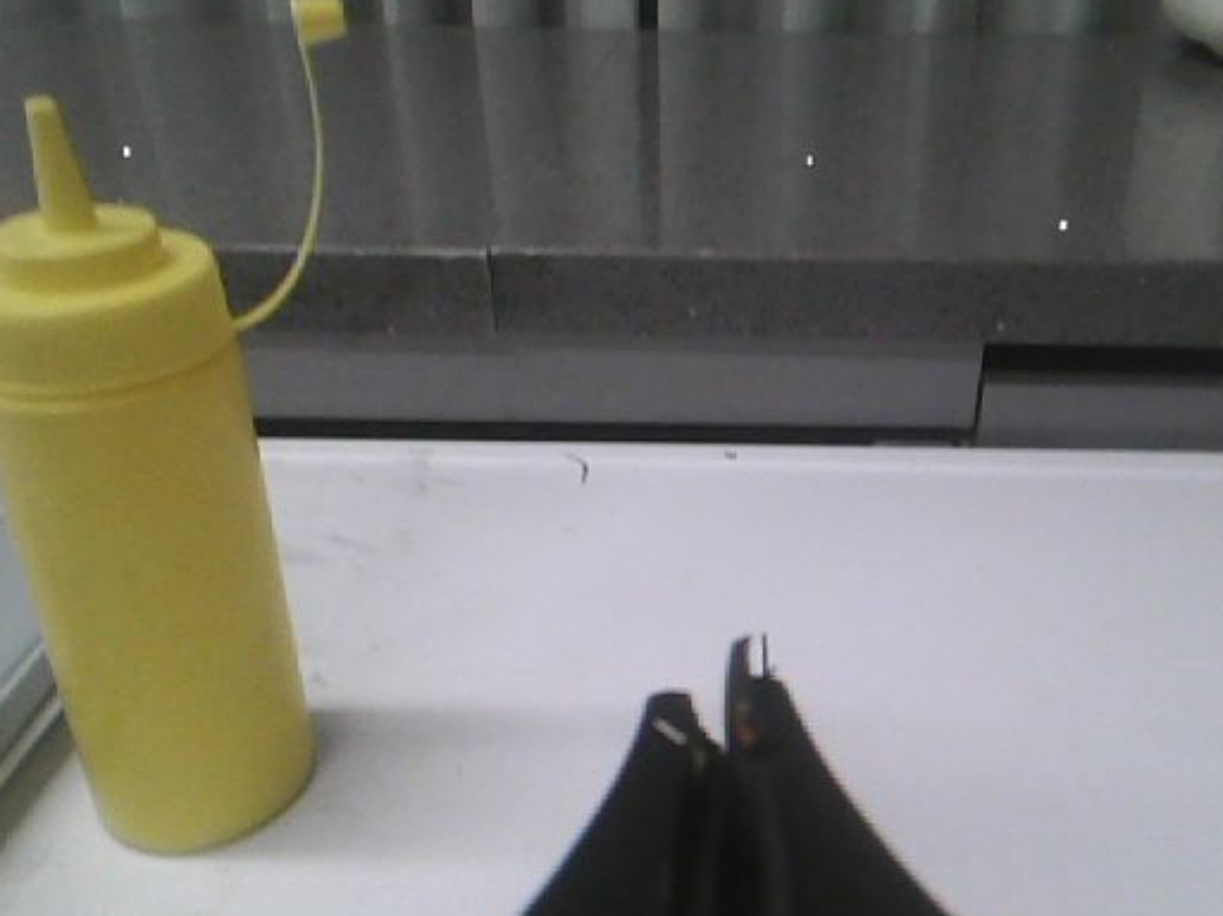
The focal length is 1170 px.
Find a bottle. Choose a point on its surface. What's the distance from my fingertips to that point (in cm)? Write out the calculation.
Where the fingertips would meet: at (728, 778), depth ≈ 11.7 cm
Bottle: at (94, 330), depth ≈ 27.1 cm
Forward = object depth − fingertip depth = 27.1 − 11.7 = 15.4 cm
Right of the fingertips ≈ -14.1 cm
Down from the fingertips ≈ -6.1 cm
Distance = √(forward² + right² + down²) = √(15.4² + (-14.1)² + (-6.1)²) = 21.8 cm
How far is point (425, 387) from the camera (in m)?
0.564
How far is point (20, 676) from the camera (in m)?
0.352
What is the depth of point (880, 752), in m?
0.382
